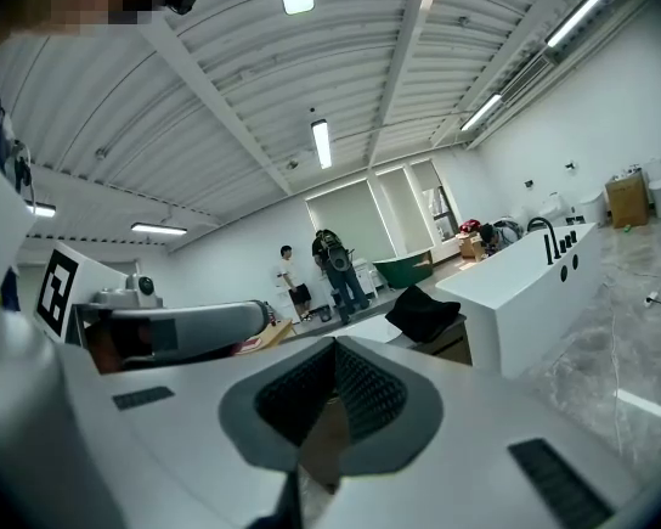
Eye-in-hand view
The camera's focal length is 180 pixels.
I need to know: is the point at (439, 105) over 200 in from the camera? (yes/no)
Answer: No.
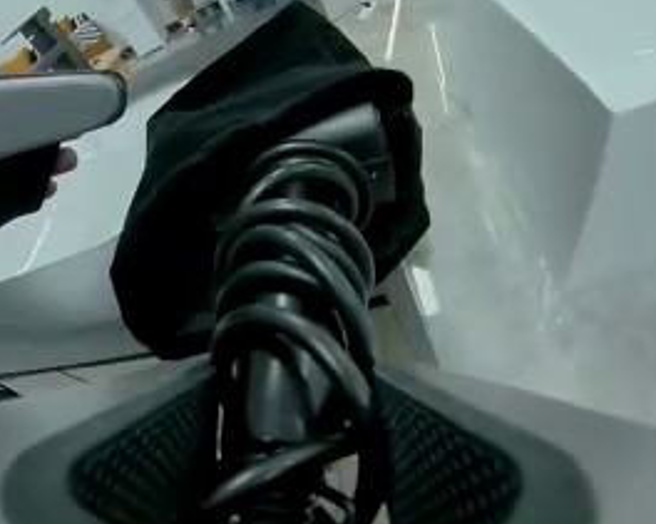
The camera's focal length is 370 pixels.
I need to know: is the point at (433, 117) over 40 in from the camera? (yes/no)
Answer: Yes.
